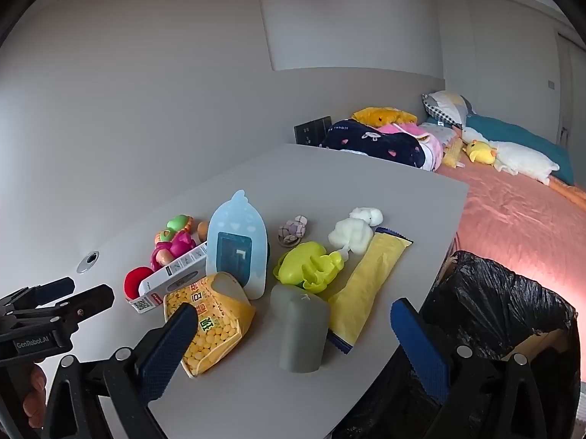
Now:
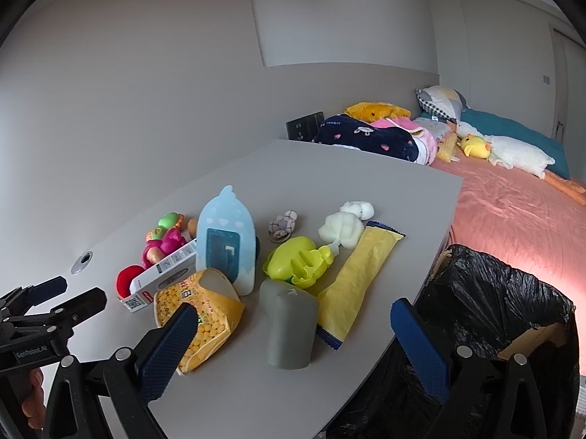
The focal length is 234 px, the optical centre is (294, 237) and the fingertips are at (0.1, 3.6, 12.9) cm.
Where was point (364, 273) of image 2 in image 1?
[373, 279]
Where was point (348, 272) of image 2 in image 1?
[358, 277]
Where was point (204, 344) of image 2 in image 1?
[215, 347]
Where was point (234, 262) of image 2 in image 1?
[245, 266]
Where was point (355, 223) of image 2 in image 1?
[365, 229]
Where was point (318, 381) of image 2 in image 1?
[327, 385]
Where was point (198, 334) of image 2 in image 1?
[207, 337]
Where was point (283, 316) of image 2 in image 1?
[295, 321]
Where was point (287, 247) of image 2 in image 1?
[298, 252]
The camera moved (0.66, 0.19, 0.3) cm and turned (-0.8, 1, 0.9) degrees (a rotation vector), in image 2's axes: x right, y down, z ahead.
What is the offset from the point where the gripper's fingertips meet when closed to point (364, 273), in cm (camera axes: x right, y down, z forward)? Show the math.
Same point in image 1: (373, 279)
Lens distortion: small
With the camera's turn undone = (373, 279) rotated by (0.8, -1, -0.9) degrees = (369, 274)
Disparity in x = 369 - 364 = 5 px, too small to triangulate
Depth by eye ≈ 19.4 cm
Right of the camera ≈ 6.0 cm
Down from the camera ≈ 3.1 cm
Offset = (right, down, depth) - fingertips = (6.0, 3.1, 19.4) - (0.1, 3.6, 12.9) = (5.9, -0.5, 6.5) cm
Between the fingers? no
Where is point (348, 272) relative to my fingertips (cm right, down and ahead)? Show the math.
Same point in image 1: (358, 277)
Lens distortion: small
With the camera's turn undone = (358, 277) rotated by (0.8, -1, -0.9) degrees = (354, 272)
Disparity in x = 354 - 348 = 6 px, too small to triangulate
Depth by eye ≈ 19.2 cm
Right of the camera = (x - centre x) × depth / focal length = (348 - 294) × 19.2 / 234 = 4.4 cm
Down from the camera = (y - centre y) × depth / focal length = (272 - 237) × 19.2 / 234 = 2.9 cm
Offset = (right, down, depth) - fingertips = (4.4, 2.9, 19.2) - (0.1, 3.6, 12.9) = (4.3, -0.7, 6.3) cm
Between the fingers? no
